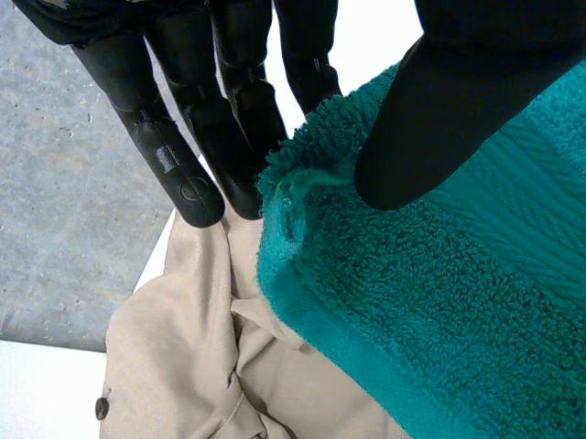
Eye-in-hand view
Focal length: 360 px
Question: Which is closer to where the photo was taken from, point (32, 412) or point (236, 326)?
Answer: point (236, 326)

Question: So which is further, point (160, 380) or point (170, 310)?
Answer: point (170, 310)

Question: How far is point (244, 392) from where the picture was taken in cm? No need to be exact. Digits only.
Answer: 23

Question: Are the camera and point (47, 309) separated by more than 70 centimetres? (yes/no)
Answer: no

Question: Let me know the depth of point (50, 45). I need it in cm. No need to be exact. Digits only.
Answer: 42

Question: Checking: how far is point (32, 412) from point (236, 326) in cm? No need to be exact. Digits only.
Answer: 33

